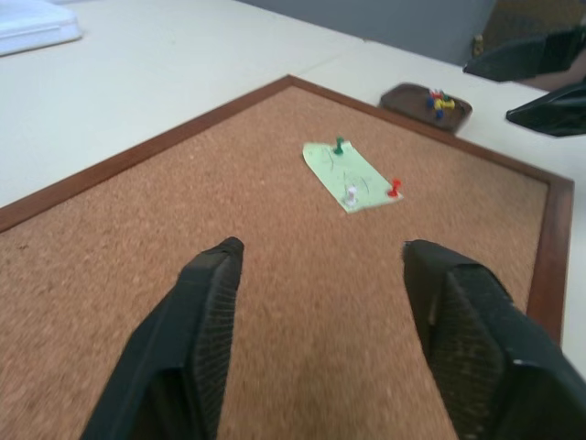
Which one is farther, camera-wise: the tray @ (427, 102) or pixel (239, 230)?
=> tray @ (427, 102)
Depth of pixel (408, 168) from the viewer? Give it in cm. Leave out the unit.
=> 28.8
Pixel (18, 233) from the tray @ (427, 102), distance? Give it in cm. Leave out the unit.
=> 38.8
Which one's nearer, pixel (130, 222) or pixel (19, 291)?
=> pixel (19, 291)
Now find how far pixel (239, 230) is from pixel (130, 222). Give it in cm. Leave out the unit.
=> 6.3
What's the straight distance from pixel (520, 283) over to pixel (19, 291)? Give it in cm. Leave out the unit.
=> 26.5
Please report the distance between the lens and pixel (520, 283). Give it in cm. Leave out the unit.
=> 20.9
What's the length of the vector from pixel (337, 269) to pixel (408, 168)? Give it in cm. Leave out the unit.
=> 13.1
